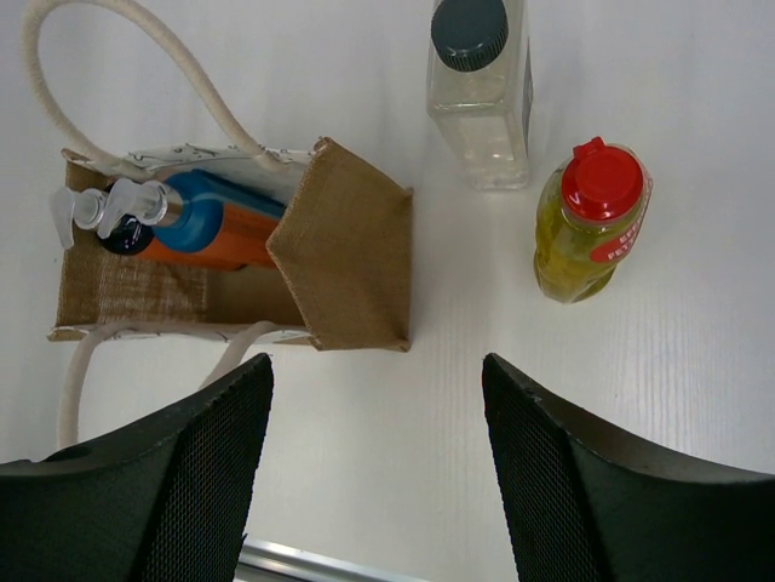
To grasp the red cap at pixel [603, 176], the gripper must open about 2.9 centimeters.
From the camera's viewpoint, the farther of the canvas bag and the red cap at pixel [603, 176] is the canvas bag.
